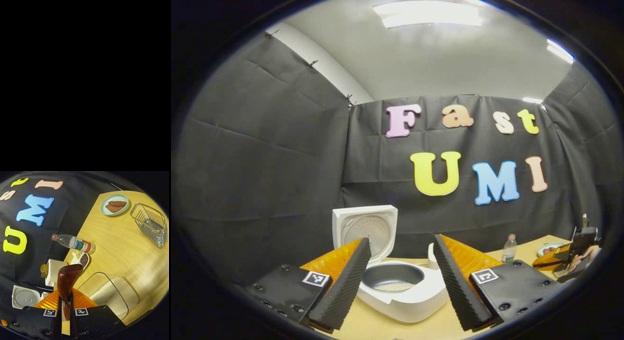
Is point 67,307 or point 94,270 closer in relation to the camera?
point 67,307

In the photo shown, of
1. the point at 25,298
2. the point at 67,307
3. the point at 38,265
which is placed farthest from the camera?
the point at 38,265

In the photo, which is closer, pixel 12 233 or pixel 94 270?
pixel 94 270

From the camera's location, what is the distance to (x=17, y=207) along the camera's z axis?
0.347 m

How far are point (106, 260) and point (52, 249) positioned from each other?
1.933ft

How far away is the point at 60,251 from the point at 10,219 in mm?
697

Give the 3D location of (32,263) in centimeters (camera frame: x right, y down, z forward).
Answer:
(-58.3, 11.3, 70.6)

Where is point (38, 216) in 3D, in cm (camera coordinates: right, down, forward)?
(-39.0, -42.0, 49.8)

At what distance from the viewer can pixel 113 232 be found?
314 millimetres

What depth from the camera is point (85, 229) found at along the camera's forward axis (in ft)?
1.797

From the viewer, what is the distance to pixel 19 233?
49.8 cm

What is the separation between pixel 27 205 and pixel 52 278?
0.774 metres

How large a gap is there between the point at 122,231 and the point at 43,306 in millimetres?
351

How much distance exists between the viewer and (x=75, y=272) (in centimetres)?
8.5

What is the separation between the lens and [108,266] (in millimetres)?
293

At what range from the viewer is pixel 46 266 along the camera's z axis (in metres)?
0.459

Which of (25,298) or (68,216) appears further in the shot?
(68,216)

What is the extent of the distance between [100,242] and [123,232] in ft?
0.458

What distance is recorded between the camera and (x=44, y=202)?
17.42 inches

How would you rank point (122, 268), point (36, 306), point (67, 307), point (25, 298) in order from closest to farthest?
point (36, 306)
point (67, 307)
point (122, 268)
point (25, 298)

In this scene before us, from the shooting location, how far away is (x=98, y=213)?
0.439m

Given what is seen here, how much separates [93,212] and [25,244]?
73.0cm

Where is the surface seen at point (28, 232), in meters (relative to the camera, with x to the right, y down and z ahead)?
(-0.513, -0.266, 0.539)
